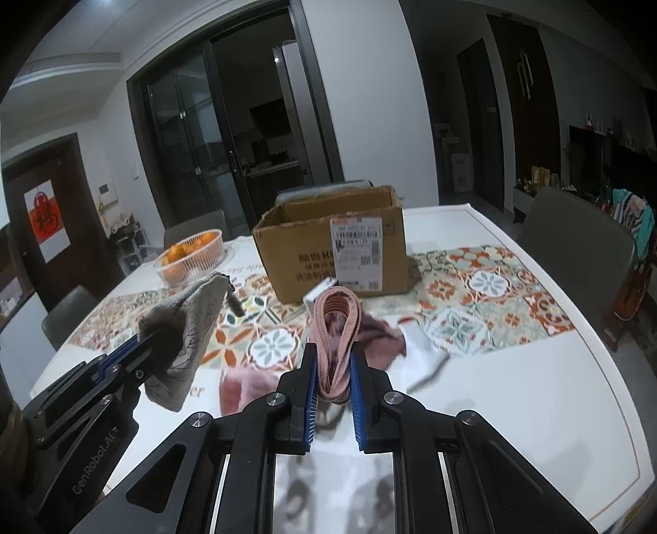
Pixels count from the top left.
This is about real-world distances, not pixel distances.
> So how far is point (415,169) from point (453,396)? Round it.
My estimate is 58 inches.
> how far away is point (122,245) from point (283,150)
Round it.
105 inches or so.
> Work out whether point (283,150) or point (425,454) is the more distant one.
Point (283,150) is farther.
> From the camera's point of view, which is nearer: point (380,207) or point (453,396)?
Point (453,396).
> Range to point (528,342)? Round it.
The depth is 10 inches.
